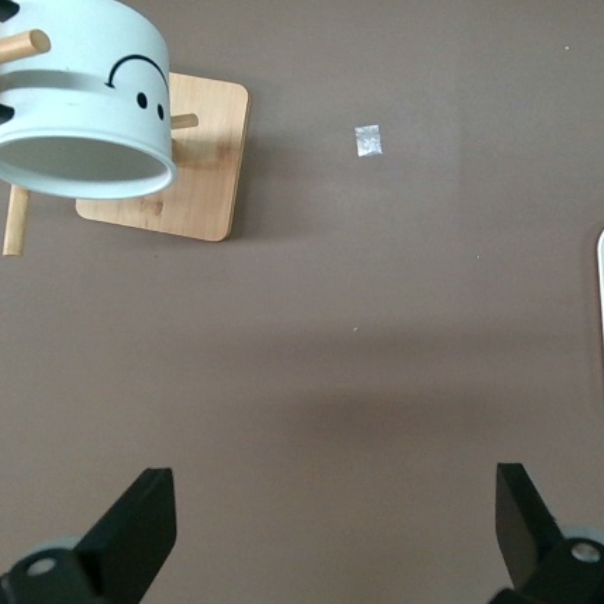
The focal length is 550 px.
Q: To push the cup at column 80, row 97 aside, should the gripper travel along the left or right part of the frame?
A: Left.
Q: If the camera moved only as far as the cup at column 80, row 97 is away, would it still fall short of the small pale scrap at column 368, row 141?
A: Yes.
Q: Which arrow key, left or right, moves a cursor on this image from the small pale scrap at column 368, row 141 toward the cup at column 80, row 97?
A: Left.
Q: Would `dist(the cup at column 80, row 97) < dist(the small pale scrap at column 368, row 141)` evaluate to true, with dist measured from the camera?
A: Yes.
